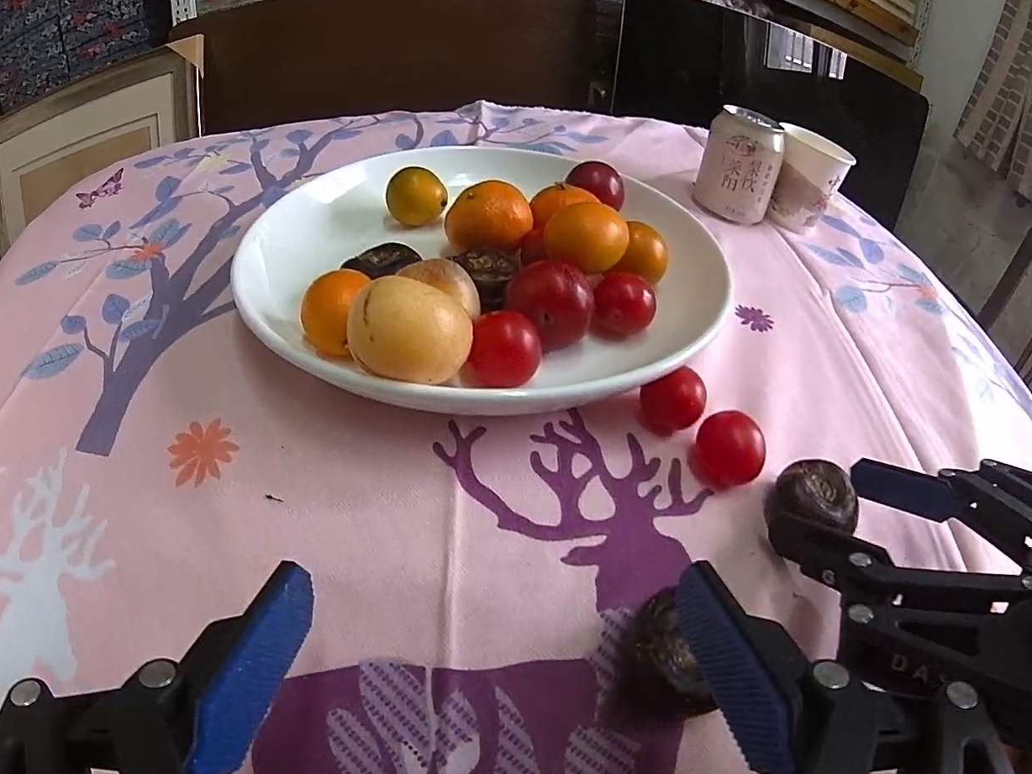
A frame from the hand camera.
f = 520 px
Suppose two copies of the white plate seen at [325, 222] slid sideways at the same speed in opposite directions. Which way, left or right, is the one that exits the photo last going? Right.
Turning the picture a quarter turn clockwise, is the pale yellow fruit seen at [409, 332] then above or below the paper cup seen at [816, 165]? Above.
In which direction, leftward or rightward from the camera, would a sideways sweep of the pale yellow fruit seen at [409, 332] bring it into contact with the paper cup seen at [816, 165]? Rightward.
